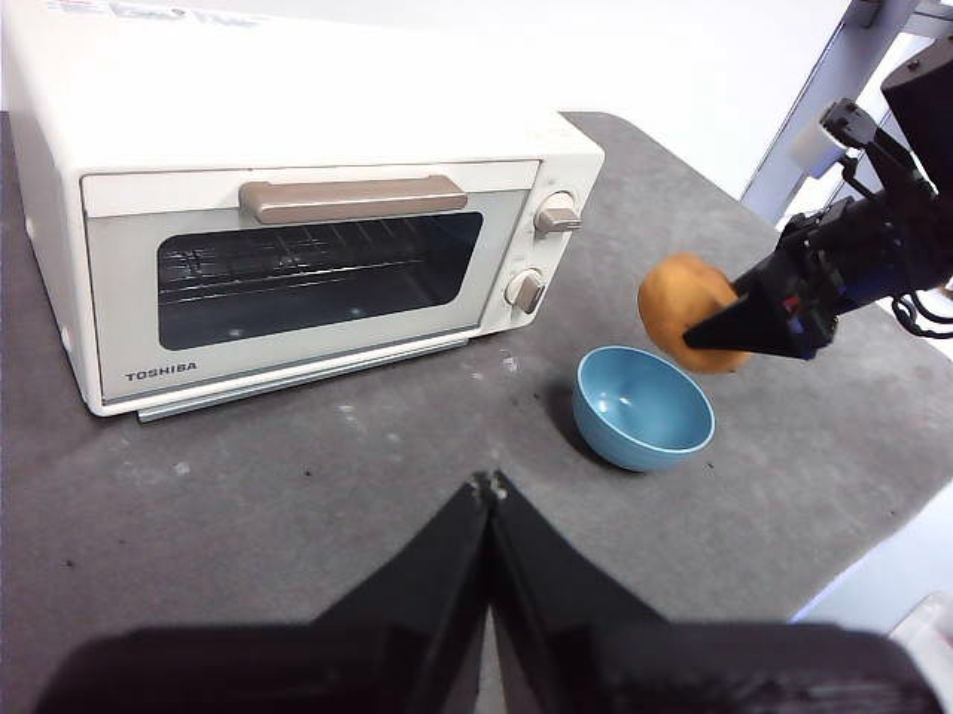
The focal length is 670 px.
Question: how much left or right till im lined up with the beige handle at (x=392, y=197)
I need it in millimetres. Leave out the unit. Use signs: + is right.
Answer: -57

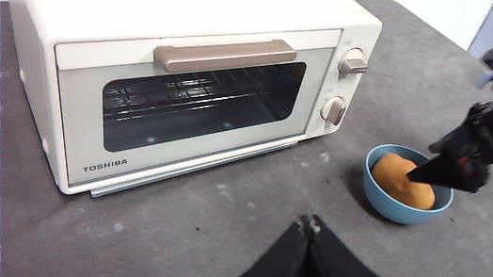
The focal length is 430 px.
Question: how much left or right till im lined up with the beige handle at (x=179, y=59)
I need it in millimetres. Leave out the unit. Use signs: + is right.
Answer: -110

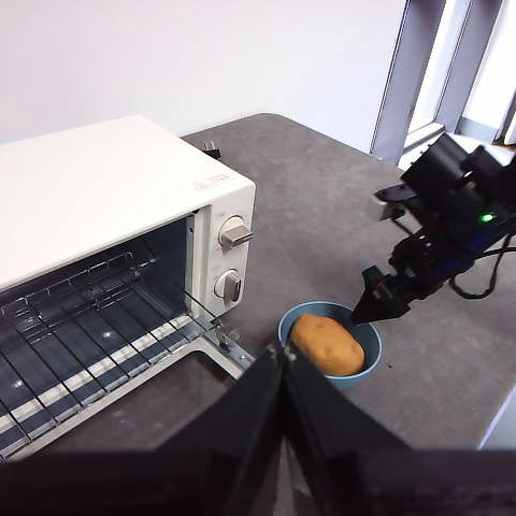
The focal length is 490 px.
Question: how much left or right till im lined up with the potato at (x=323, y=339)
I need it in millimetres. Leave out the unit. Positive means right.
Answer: 45

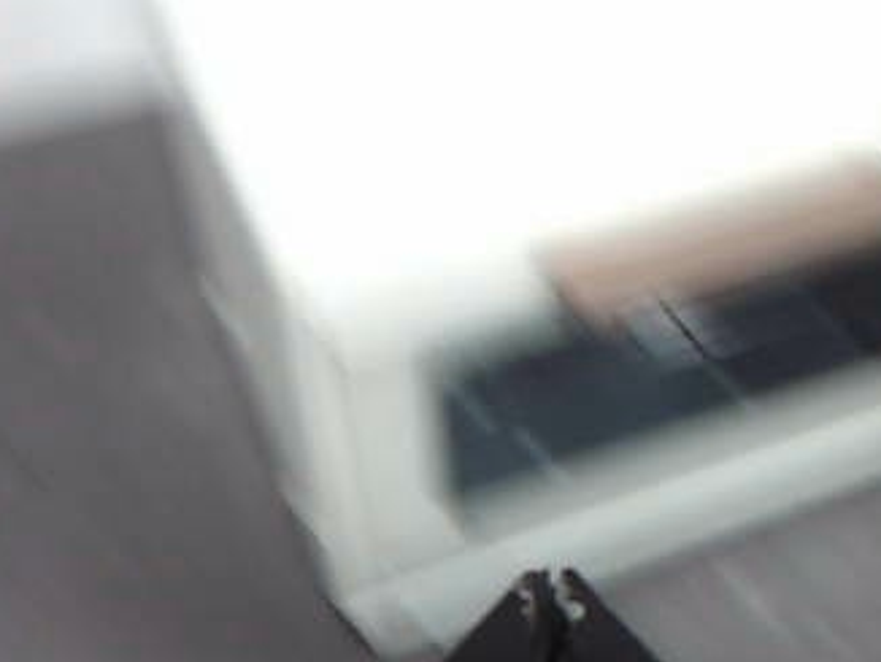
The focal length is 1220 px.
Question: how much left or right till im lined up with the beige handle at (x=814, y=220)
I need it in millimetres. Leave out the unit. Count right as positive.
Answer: 87

